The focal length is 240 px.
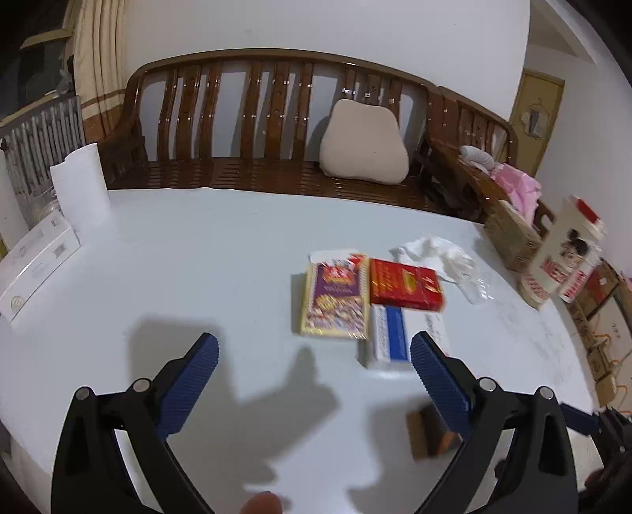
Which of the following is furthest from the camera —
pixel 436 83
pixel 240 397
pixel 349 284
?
pixel 436 83

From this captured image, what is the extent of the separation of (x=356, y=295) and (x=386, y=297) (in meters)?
0.037

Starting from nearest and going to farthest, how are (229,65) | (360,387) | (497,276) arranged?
(360,387) → (497,276) → (229,65)

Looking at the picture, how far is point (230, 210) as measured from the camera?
346mm

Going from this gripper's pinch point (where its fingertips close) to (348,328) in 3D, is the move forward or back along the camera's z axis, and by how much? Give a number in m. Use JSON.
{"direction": "forward", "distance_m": 0.076}

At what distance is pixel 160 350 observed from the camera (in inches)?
7.07

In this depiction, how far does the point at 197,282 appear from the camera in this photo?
0.241m

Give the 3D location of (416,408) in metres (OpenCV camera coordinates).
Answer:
(0.090, 0.126, 0.174)

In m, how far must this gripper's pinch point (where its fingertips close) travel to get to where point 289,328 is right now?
0.096

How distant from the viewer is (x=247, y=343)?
0.203m

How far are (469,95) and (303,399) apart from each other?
1679mm

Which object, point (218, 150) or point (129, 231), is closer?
point (129, 231)

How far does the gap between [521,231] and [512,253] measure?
0.147ft

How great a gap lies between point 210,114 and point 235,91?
0.573ft

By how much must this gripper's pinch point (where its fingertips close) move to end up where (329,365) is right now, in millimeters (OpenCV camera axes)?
(14, 52, 68)

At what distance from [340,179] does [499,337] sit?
93.5cm

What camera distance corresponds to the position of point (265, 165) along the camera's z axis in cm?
105.0

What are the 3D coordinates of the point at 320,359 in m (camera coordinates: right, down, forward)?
(0.005, 0.083, 0.202)

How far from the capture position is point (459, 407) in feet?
0.197

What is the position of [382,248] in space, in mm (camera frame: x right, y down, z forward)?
(95, -23, 327)

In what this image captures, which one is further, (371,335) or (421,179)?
(421,179)

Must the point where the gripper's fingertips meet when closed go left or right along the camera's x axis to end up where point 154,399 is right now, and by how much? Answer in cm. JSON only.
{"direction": "left", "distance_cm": 5.2}

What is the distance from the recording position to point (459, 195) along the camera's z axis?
826 mm

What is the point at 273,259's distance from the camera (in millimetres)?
284

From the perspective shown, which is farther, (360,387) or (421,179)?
(421,179)

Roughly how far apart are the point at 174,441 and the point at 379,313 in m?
0.215

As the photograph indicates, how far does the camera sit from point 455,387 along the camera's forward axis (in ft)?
0.217
